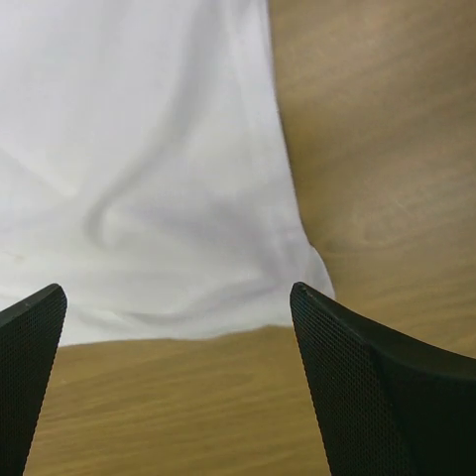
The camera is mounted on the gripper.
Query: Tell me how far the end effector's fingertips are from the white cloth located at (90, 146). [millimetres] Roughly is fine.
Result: 146 mm
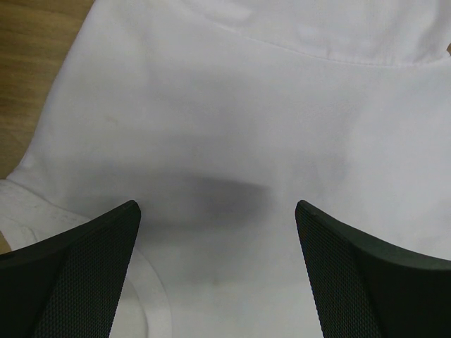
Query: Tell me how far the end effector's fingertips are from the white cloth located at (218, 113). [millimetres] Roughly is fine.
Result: 52 mm
